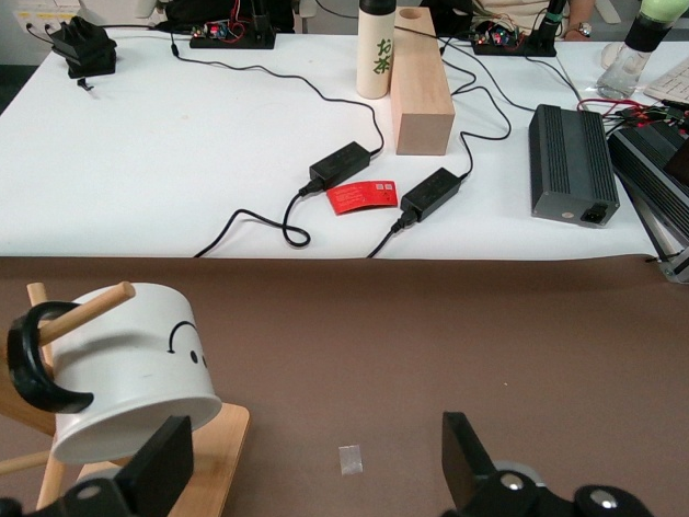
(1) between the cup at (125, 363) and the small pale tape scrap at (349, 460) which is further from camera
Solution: small pale tape scrap
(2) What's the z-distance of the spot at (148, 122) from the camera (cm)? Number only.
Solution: 83.0
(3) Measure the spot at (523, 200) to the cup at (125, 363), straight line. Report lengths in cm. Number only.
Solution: 67.7
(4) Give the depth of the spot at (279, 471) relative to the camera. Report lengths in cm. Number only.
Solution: 46.5
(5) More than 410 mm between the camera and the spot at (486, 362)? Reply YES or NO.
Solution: YES
